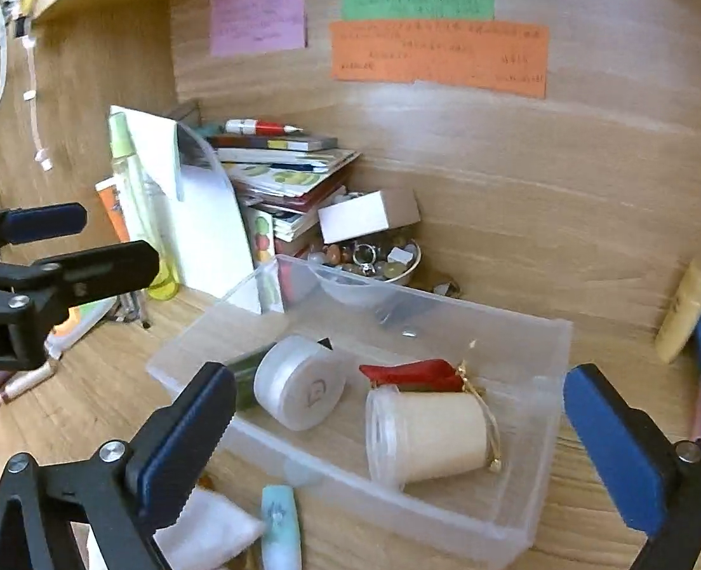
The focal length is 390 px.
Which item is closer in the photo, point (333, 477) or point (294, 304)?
point (333, 477)

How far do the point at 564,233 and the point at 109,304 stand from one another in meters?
0.499

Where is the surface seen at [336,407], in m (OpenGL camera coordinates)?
(-0.012, -0.097, -0.303)

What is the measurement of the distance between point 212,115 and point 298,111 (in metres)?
0.143

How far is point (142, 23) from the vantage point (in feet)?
1.227

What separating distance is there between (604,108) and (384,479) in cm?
31.9

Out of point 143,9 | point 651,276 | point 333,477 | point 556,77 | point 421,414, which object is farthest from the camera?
point 143,9

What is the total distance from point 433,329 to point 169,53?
1.604 ft

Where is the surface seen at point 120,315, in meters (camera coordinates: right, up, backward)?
(-0.274, -0.040, -0.409)

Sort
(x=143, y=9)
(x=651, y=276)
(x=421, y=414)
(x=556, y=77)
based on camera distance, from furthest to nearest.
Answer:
(x=143, y=9)
(x=651, y=276)
(x=556, y=77)
(x=421, y=414)

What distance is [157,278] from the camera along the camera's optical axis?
0.421 meters

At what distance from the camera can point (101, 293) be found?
0.122 metres

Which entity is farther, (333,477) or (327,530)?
(327,530)

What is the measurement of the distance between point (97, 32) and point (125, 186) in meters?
0.211

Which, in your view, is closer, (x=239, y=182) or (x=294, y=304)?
(x=239, y=182)

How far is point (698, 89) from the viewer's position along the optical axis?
18.9 centimetres

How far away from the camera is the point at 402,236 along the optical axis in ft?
1.250

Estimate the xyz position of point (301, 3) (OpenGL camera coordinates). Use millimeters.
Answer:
(-59, 282, -323)

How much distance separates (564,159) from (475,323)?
16.5 cm

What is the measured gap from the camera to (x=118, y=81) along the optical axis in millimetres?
383

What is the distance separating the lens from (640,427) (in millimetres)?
65

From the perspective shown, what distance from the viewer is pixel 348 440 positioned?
0.277m

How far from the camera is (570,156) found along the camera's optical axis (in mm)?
286
